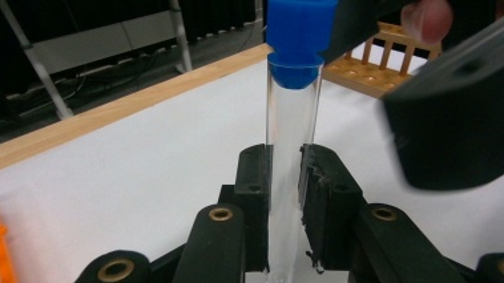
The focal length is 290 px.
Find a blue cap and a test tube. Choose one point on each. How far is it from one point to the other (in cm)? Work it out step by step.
Blue cap: pixel (299, 17), depth ≈ 5.4 cm
Test tube: pixel (294, 79), depth ≈ 6.2 cm
Difference across the image ≈ 0.9 cm
Depth difference = 6.2 − 5.4 = 0.8 cm
Distance = √(difference across the image² + depth difference²) = √(0.9² + 0.8²) = 1.2 cm
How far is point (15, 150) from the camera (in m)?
0.37
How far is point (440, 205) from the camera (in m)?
0.26
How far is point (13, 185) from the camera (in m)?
0.30
